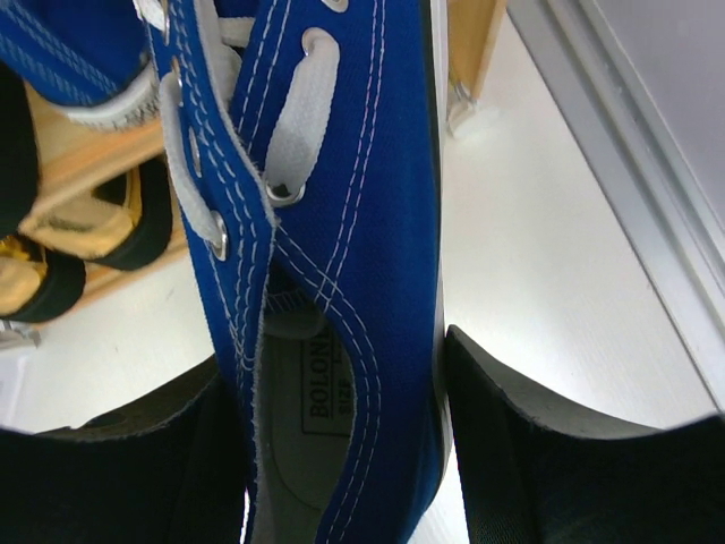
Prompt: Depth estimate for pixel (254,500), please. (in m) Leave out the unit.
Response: 0.105

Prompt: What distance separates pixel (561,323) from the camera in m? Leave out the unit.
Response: 0.315

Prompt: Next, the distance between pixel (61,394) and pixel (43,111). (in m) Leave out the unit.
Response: 0.255

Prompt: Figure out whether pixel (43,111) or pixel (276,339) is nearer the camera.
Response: pixel (276,339)

